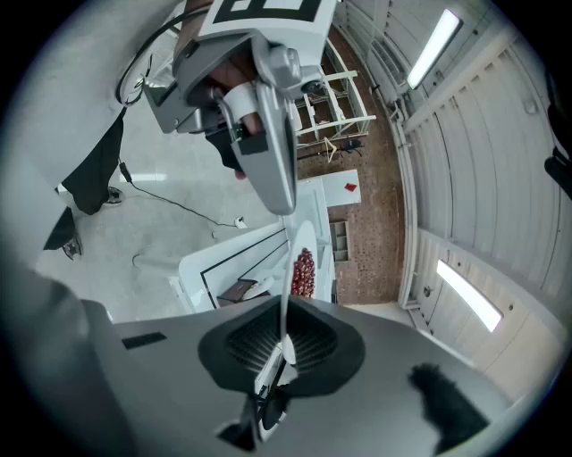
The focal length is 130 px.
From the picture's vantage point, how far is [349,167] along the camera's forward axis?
234.2 cm

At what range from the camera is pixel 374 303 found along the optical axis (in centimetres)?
265.0

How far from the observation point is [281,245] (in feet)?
2.309

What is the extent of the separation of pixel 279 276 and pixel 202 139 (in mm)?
1469

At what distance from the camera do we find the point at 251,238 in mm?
476

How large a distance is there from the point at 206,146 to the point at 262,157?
4.924 ft

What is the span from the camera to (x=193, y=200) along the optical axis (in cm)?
99.7

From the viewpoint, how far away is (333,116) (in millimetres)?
2061

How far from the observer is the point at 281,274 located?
0.411 meters

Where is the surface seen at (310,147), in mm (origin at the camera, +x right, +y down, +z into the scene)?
(428, -1545, 2432)

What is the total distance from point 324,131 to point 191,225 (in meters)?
2.743

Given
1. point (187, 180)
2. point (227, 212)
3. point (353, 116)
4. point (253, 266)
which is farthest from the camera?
point (353, 116)

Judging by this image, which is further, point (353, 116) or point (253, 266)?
point (353, 116)

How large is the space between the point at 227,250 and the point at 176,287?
16.3cm

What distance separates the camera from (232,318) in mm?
62

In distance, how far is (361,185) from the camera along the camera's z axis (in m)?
2.337

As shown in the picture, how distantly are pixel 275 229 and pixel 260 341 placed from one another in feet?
1.984

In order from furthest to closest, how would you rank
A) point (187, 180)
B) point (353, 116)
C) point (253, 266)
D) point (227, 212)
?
point (353, 116) → point (227, 212) → point (187, 180) → point (253, 266)

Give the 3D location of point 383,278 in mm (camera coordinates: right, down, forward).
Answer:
(2091, 1153, 2509)

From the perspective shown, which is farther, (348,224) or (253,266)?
(348,224)

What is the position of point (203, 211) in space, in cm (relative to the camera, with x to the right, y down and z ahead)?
(-76.1, -12.3, 108.2)

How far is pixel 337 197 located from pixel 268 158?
2.055m
